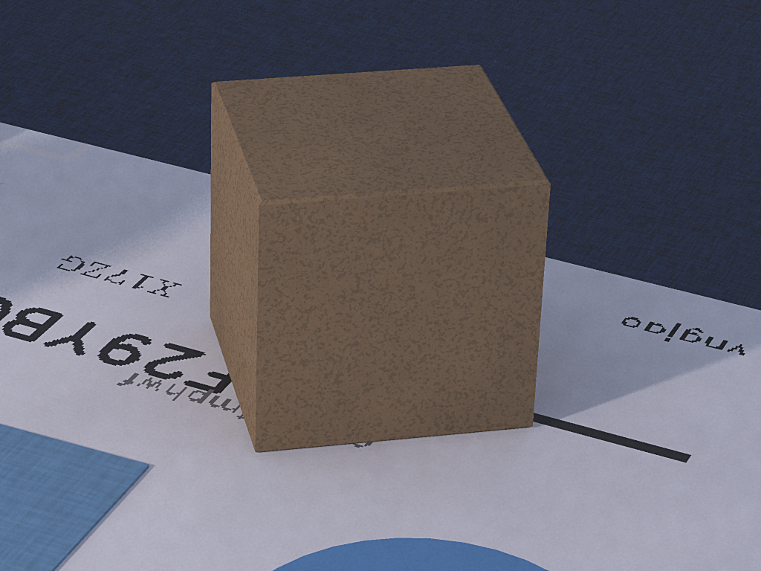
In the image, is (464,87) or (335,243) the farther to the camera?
(464,87)

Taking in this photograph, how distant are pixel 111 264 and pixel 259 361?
104 millimetres

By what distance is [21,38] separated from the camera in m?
2.811

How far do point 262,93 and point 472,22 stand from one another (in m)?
2.212

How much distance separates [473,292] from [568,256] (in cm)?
180.2

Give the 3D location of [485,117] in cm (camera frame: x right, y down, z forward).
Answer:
(2.6, -4.1, 67.9)

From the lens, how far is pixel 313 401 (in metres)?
0.667

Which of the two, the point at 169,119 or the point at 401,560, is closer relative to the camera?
the point at 401,560

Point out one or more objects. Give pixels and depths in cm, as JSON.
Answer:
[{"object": "box", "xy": [375, 256], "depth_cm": 65.1}]

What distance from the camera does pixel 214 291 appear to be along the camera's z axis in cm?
71.4

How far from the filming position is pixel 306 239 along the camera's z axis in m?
0.645

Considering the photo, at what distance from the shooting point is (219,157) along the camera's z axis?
2.259 feet

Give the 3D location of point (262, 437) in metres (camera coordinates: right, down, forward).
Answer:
(-0.028, 0.036, 0.669)

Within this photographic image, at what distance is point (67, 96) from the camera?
2.700 meters

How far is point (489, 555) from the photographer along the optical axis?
0.465 meters

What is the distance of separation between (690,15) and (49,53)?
671 millimetres

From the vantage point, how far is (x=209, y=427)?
2.233 ft

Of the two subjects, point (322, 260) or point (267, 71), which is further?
point (267, 71)
